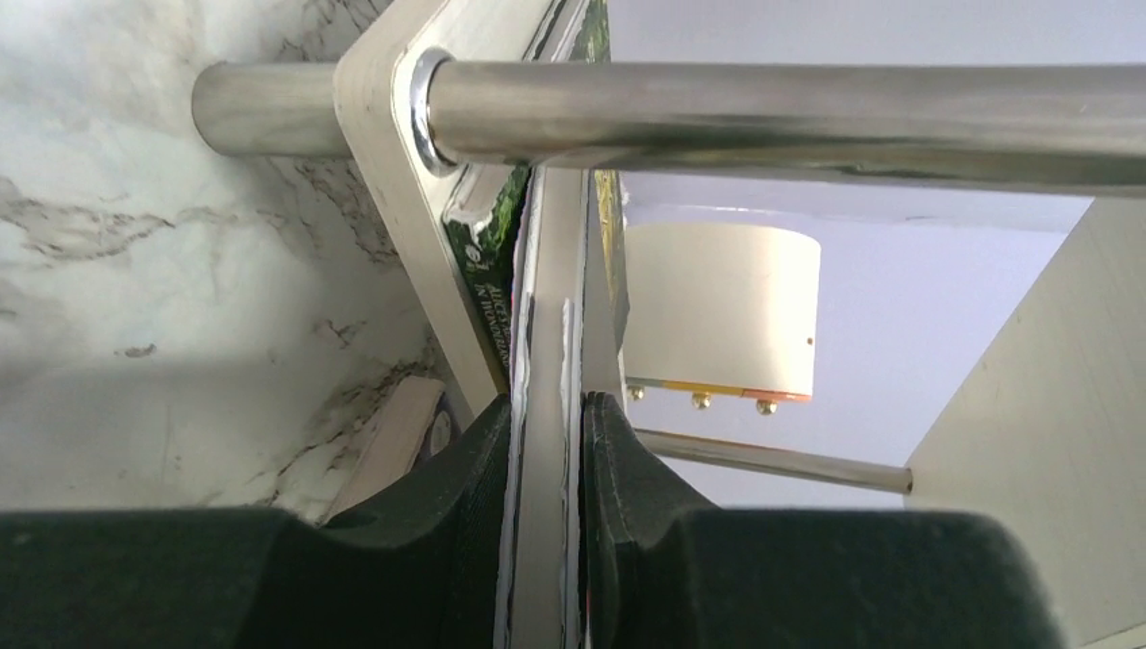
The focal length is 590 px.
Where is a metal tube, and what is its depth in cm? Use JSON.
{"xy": [260, 104], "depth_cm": 15.1}
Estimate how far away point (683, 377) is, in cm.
58.3
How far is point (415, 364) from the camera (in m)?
0.285
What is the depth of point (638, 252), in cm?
63.1
